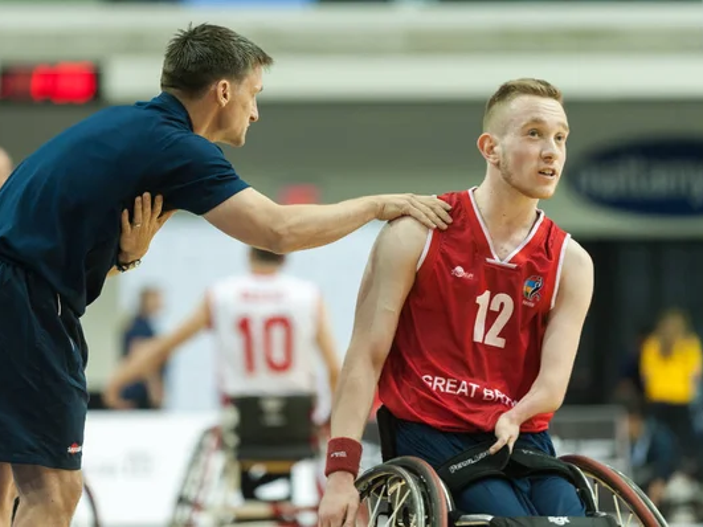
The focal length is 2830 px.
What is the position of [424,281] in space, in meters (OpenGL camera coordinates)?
(0.20, -0.05, -7.62)

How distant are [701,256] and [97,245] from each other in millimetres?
20788

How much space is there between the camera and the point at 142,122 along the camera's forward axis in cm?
727

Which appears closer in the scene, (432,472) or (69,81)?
(432,472)

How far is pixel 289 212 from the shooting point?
24.3ft

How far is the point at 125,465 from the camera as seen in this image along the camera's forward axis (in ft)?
59.7

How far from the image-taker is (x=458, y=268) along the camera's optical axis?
761 centimetres

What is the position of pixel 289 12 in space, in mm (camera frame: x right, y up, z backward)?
(-572, 2308, -26065)

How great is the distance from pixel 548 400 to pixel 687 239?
20204mm

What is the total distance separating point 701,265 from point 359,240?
3.47 m

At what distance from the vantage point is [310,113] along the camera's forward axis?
26.8m

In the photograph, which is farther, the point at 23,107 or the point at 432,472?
the point at 23,107

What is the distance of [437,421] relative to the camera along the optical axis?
7487 mm

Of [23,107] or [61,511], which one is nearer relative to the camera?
[61,511]

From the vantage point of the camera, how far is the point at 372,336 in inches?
296

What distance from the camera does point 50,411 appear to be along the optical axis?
714cm

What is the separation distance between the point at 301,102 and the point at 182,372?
9.29 feet

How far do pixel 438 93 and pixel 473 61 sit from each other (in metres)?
0.42

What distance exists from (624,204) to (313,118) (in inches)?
124

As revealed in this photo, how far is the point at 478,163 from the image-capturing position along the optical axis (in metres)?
26.9

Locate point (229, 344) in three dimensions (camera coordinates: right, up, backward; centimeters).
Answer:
(-64, -43, -1489)
